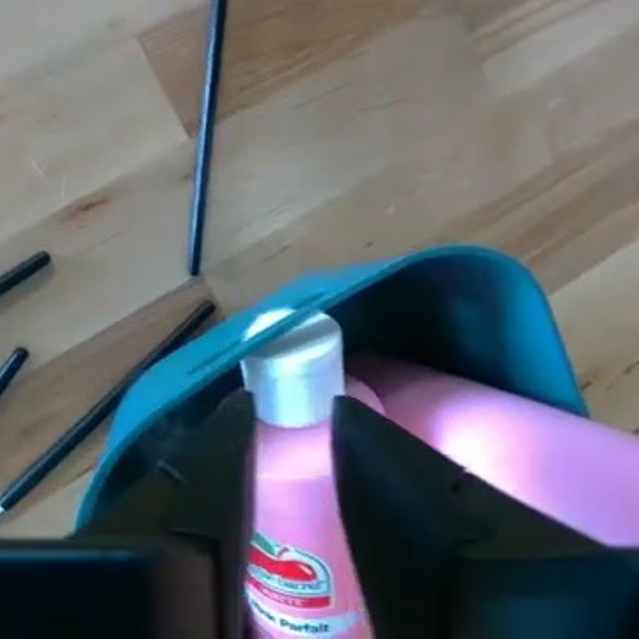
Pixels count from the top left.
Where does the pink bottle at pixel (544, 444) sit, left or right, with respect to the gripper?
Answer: right
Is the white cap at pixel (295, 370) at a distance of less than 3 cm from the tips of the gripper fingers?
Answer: yes
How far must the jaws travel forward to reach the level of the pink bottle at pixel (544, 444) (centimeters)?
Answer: 1.1 cm
